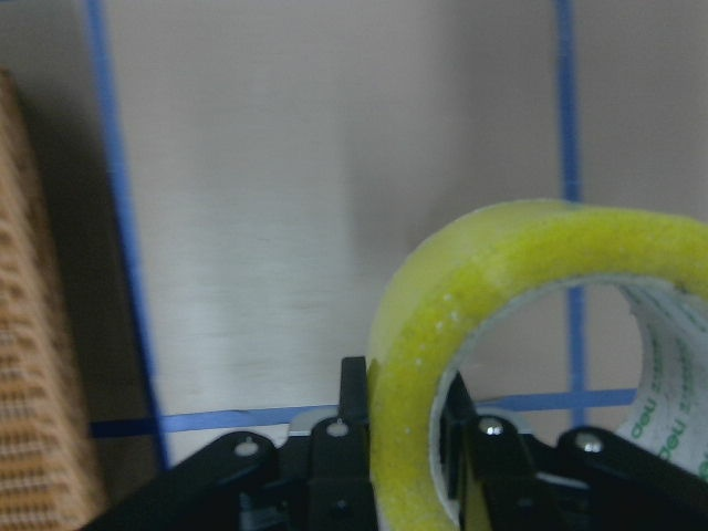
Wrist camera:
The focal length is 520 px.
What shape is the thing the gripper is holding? It is a round ring with an open hole through the middle.
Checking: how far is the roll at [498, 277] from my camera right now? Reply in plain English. Close to 0.114 meters.
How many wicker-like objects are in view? Just one.
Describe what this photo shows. A black gripper is holding a yellowish roll of tape above a pale surface marked with blue lines. Part of a tan woven object, which looks like a basket, is visible along the left edge.
